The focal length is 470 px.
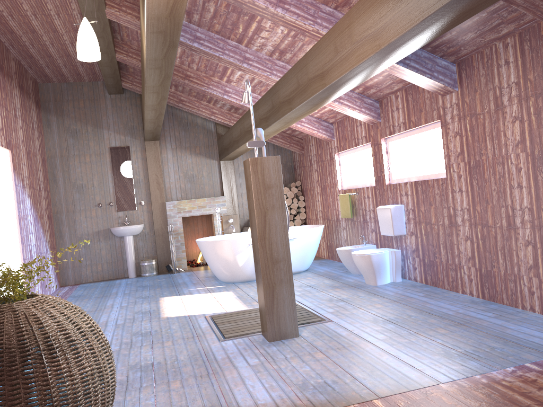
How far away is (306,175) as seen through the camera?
8.85m

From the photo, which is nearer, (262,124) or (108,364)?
(108,364)

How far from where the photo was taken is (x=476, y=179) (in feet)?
14.0

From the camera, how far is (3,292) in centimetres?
236

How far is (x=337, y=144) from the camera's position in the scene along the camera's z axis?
7283 mm

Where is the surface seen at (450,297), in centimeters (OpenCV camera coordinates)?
(174, 91, 456)

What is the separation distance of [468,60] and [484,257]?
178 cm

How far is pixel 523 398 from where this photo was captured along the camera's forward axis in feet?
7.75

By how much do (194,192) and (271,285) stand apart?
555 cm

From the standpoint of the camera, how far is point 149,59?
13.4 feet

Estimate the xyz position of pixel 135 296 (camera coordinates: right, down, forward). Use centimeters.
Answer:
(-188, 129, 650)

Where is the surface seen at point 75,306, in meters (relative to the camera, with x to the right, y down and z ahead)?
(-1.05, 0.56, 2.53)

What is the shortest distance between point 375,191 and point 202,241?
8.13ft

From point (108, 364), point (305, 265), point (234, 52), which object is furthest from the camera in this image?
point (305, 265)

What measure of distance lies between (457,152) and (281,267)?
2099mm

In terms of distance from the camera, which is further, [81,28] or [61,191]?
[61,191]

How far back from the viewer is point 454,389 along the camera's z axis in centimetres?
256

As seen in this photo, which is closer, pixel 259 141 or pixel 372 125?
pixel 259 141

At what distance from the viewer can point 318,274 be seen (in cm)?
668

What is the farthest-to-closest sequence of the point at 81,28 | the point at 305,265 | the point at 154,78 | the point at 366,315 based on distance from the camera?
the point at 305,265 → the point at 154,78 → the point at 366,315 → the point at 81,28

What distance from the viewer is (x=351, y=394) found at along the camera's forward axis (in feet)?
8.60

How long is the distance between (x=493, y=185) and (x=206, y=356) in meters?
2.80

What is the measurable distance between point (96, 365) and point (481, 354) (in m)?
2.32
